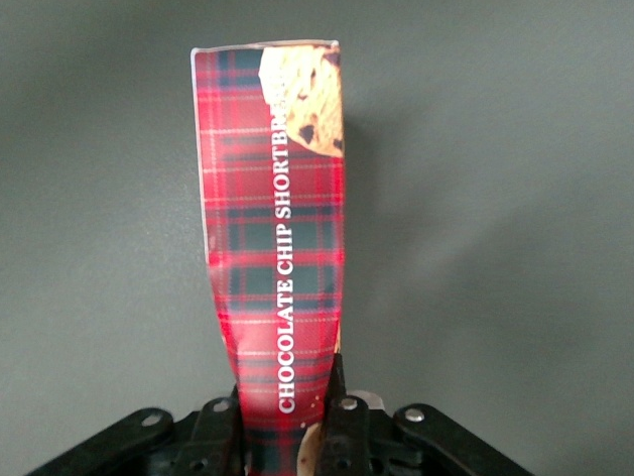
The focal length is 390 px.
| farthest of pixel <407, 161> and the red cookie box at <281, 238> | pixel <407, 161> |
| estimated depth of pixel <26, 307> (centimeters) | 23.4 |
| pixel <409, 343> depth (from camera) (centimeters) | 21.0 |
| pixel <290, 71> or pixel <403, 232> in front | pixel <290, 71> |
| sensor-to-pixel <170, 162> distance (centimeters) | 21.8 |
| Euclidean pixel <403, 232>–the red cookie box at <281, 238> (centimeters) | 11.3 |
